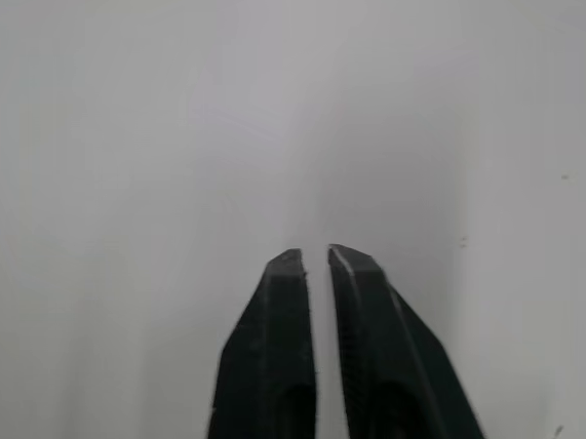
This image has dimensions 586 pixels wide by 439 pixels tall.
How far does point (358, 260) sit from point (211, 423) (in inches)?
1.67

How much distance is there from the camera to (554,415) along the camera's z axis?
0.104m

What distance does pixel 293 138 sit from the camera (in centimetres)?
11.4

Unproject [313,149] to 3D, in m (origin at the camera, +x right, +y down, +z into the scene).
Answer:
(0.006, -0.020, 0.114)

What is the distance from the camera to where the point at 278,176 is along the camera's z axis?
0.113m

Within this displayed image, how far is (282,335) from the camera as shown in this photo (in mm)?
65

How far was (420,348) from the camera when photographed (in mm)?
66

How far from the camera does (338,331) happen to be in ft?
0.277

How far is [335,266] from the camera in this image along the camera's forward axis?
0.090 metres

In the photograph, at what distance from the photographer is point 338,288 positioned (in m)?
0.086

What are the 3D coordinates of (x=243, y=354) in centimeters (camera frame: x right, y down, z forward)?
(-0.8, 2.2, 6.4)

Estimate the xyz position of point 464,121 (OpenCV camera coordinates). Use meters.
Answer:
(0.050, -0.029, 0.116)

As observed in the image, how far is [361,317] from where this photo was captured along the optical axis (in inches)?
2.71
